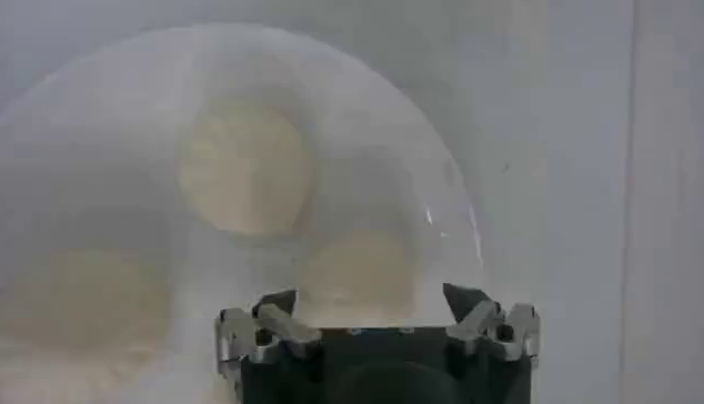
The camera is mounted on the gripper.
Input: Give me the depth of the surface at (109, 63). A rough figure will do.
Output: about 0.20 metres
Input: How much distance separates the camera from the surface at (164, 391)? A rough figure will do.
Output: about 0.22 metres
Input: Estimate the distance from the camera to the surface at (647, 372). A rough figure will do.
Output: about 0.34 metres
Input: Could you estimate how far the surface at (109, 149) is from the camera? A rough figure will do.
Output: about 0.21 metres
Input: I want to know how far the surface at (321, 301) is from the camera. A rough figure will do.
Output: about 0.25 metres
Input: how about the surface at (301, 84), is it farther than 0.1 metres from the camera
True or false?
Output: true
